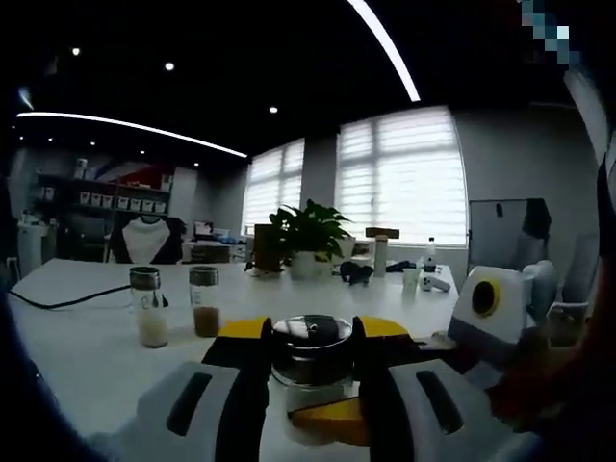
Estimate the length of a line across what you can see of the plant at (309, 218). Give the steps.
Physical size ≈ 24.1 cm
Opposite edges: (308, 250), (310, 200)
Apparent size = √((310 - 308)² + (250 - 200)²) = 50 px
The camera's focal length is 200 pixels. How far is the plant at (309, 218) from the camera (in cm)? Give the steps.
Distance = focal length × physical size / apparent size = 200 × 24.1 / 50 = 96.4 cm
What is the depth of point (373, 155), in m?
2.454
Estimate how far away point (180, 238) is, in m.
0.933
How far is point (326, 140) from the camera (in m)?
2.905
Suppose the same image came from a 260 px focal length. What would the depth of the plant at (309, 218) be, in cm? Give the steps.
Distance = focal length × physical size / apparent size = 260 × 24.1 / 50 = 125.3 cm
